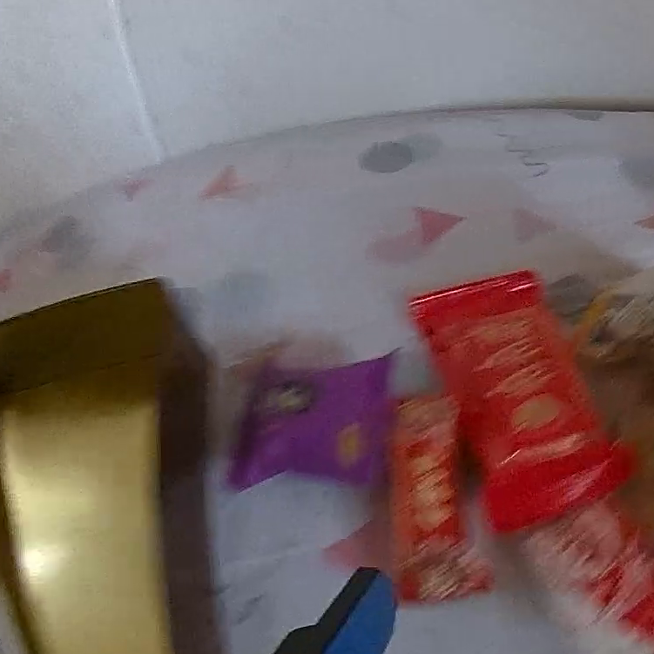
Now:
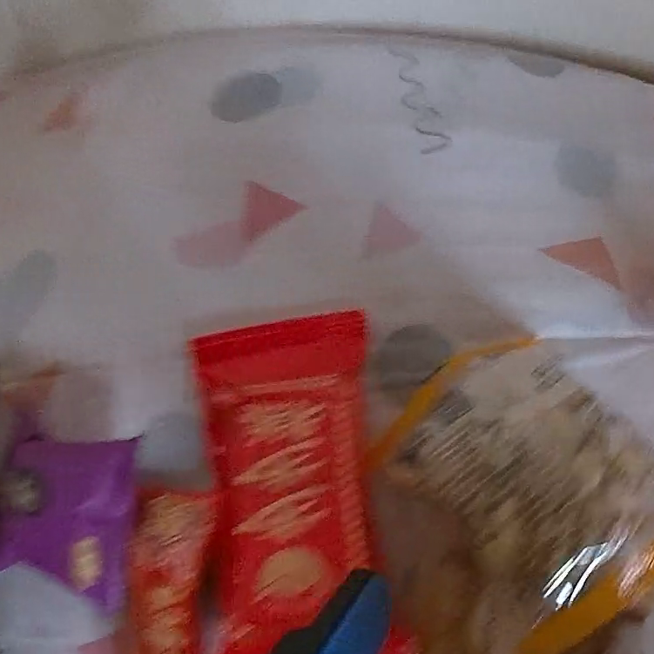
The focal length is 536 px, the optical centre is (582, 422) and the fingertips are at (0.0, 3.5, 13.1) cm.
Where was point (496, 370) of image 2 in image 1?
[639, 278]
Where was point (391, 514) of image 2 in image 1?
[590, 385]
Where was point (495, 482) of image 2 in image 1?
out of view
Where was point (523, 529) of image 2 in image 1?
out of view
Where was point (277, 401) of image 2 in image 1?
[492, 322]
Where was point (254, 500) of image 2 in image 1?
[495, 377]
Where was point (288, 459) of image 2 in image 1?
[514, 350]
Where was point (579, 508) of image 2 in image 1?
out of view
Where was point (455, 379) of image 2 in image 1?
[614, 287]
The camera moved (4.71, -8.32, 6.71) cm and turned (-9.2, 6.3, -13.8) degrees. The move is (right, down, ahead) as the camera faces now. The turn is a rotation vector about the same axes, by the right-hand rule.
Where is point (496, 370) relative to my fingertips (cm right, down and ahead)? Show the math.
Match in image 1: (639, 278)
Lens distortion: small
With the camera's turn undone = (639, 278) rotated by (9.2, -6.3, 13.8) degrees = (627, 195)
Disparity in y = 195 - 370 = -175 px
Pixels from centre = 195 - 422 = -227 px
Depth = (focal length * move down - pixels from centre * move ahead) / disparity = (536 * (-8.32) - (-227) * 6.71) / (-175) = (-4459.52 - (-1523.17)) / (-175) = -2936.35 / (-175) = 16.8 cm
Right of the camera = (x - centre x) * depth / focal length = (496 - 582) * 16.8 / 536 = -2.7 cm
Down from the camera = (y - centre y) * depth / focal length = (370 - 422) * 16.8 / 536 = -1.6 cm
From the fingertips = (right, down, depth) - fingertips = (-2.7, -1.6, 16.8) - (0.0, 3.5, 13.1) = (-2.7, -5.1, 3.7) cm
Between the fingers? no
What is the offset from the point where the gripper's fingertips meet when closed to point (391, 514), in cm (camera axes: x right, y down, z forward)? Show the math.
Match in image 1: (590, 385)
Lens distortion: small
With the camera's turn undone = (590, 385) rotated by (9.2, -6.3, 13.8) degrees = (550, 293)
Disparity in y = 293 - 514 = -221 px
Pixels from centre = 293 - 422 = -129 px
Depth = (focal length * move down - pixels from centre * move ahead) / disparity = (536 * (-8.32) - (-129) * 6.71) / (-221) = (-4459.52 - (-865.59)) / (-221) = -3593.93 / (-221) = 16.3 cm
Right of the camera ~ -6.1 cm
Down from the camera ~ 2.9 cm
From the fingertips = (right, down, depth) - fingertips = (-6.1, 2.9, 16.3) - (0.0, 3.5, 13.1) = (-6.1, -0.6, 3.2) cm
Between the fingers? no
